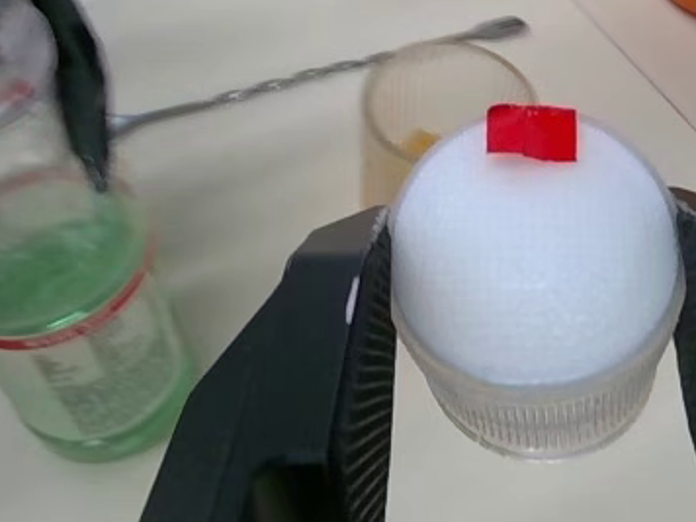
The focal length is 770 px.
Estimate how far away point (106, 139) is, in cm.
21.1
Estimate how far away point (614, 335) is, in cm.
8.6
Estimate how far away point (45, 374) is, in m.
0.231
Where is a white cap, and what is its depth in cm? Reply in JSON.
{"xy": [532, 270], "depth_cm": 8.8}
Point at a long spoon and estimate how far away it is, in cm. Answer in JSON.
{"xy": [319, 73], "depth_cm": 42.3}
